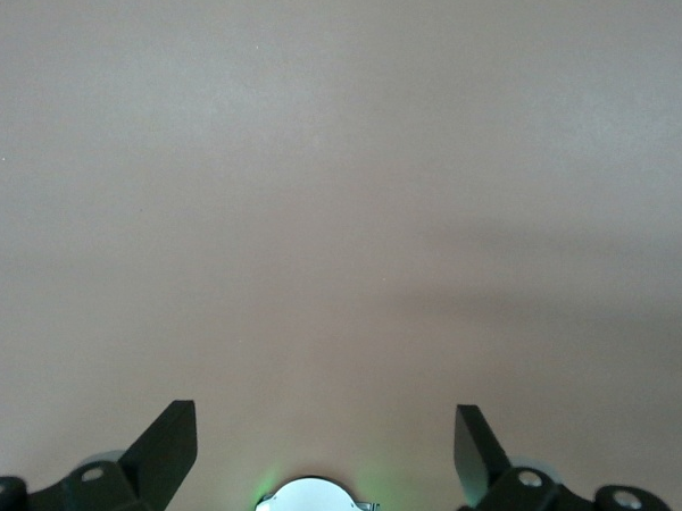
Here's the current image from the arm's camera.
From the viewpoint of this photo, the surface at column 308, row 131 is 58.4 centimeters away.
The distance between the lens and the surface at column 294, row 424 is 68.6 centimeters.
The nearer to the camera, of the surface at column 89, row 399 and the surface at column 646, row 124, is the surface at column 646, row 124.
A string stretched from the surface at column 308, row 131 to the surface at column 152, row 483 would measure 51.7 centimeters.
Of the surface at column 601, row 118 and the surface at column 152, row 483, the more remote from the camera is the surface at column 601, row 118.
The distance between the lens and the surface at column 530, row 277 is 61.0 centimeters.
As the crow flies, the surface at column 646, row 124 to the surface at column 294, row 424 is 65.0 centimeters.
